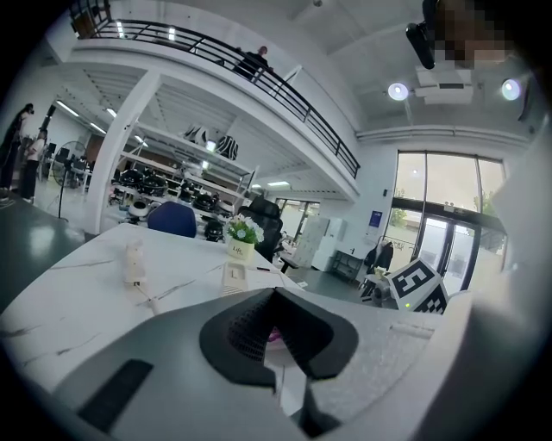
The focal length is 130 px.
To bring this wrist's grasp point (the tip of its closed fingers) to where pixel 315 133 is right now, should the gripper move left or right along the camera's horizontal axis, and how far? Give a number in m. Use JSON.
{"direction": "right", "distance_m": 0.924}

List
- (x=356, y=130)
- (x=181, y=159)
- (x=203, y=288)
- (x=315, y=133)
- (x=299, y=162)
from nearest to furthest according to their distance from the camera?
(x=203, y=288), (x=315, y=133), (x=299, y=162), (x=356, y=130), (x=181, y=159)

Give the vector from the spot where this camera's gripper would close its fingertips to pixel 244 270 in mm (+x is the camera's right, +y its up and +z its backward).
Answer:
(-84, -73, -209)

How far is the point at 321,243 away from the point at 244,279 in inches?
149.83

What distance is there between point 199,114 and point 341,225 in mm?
4509

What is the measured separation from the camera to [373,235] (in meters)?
2.972

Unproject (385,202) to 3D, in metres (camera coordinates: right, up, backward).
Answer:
(3.046, 0.515, -2.887)

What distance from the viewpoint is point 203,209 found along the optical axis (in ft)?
5.872

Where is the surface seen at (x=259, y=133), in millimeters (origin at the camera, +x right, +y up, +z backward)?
(-309, 1864, -2412)

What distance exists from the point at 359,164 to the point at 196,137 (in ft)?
15.018

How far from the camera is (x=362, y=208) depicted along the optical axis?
11.042ft

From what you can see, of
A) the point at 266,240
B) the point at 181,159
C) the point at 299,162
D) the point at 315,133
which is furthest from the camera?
the point at 181,159

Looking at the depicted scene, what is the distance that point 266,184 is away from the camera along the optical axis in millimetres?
4964

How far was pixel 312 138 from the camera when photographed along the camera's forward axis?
215.6cm

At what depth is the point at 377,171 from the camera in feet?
10.493

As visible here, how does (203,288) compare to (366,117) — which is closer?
(203,288)

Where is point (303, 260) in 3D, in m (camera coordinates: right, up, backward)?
(0.954, -1.275, -4.102)

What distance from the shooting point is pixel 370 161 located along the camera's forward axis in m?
3.415

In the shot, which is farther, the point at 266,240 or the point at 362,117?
the point at 362,117

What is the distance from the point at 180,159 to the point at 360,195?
7.212 m

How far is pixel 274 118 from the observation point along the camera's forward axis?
1795mm

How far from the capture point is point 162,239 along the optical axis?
436 millimetres

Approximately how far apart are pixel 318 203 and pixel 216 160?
381.3cm

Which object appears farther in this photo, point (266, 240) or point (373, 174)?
point (373, 174)

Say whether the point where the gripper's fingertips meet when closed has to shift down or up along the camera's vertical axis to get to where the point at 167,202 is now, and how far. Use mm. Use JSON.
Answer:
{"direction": "up", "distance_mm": 223}

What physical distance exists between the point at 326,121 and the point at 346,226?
9.561 feet

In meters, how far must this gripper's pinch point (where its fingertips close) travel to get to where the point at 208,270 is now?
0.357
